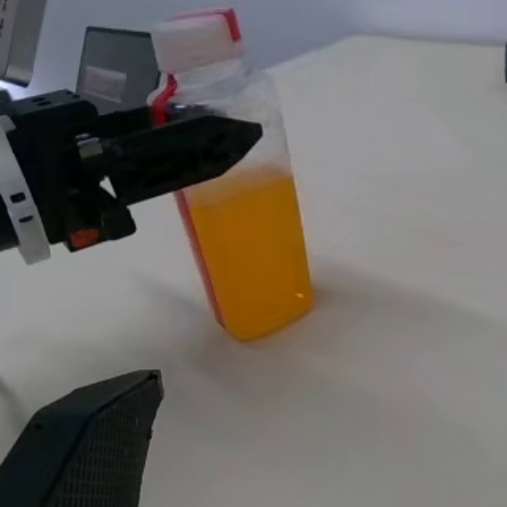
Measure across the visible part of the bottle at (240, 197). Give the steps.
Physical span ≈ 16.0 cm
Endpoints: (190, 14), (276, 328)
Span in the image = √((276 - 190)² + (328 - 14)²) = 326 px
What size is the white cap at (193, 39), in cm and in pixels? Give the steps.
Physical span ≈ 3.7 cm
Endpoints: (155, 49), (238, 29)
Span in the image = √((238 - 155)² + (49 - 29)²) = 85 px
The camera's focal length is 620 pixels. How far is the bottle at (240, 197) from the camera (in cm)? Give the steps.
Distance = focal length × physical span / span in the image = 620 × 16.0 / 326 = 30.4 cm
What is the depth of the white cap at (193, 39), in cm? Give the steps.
Distance = focal length × physical span / span in the image = 620 × 3.7 / 85 = 27.0 cm
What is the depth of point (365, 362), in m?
0.312
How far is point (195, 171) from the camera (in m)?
0.272
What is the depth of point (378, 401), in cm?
28.8
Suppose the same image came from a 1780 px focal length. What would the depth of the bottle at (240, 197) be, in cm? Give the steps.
Distance = focal length × physical span / span in the image = 1780 × 16.0 / 326 = 87.4 cm
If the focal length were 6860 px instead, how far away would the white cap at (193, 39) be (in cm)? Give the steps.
Distance = focal length × physical span / span in the image = 6860 × 3.7 / 85 = 298.6 cm
